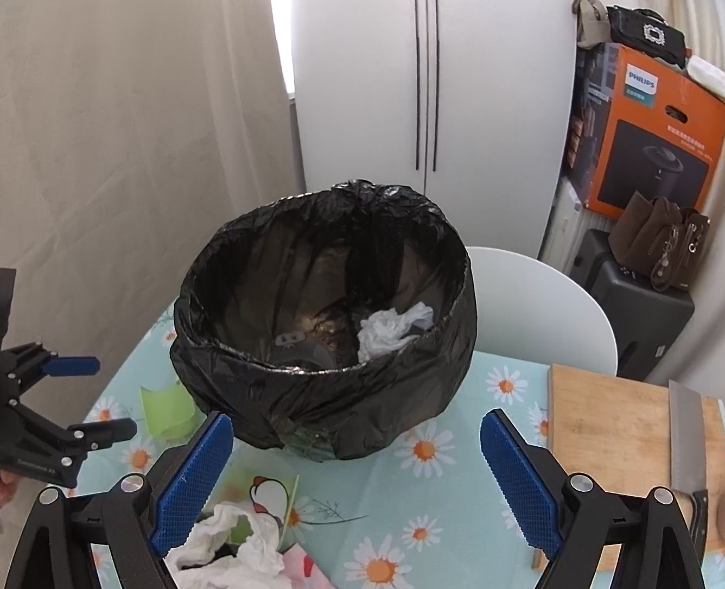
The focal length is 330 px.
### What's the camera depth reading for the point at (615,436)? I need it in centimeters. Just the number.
28.4

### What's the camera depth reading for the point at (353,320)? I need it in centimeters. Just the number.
44.7

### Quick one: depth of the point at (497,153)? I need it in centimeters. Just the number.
105.0

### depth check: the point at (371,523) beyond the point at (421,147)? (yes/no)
No

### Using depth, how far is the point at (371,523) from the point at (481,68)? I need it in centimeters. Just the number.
120.6

